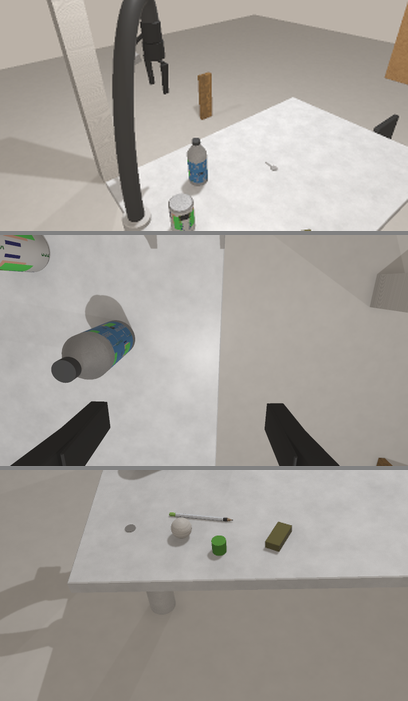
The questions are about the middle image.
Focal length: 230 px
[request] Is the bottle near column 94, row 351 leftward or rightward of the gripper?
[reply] left
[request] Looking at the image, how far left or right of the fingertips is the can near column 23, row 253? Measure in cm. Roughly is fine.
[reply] left 27
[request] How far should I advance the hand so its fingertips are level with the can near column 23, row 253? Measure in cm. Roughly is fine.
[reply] 26
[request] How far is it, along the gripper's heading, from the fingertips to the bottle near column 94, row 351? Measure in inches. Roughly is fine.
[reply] 7
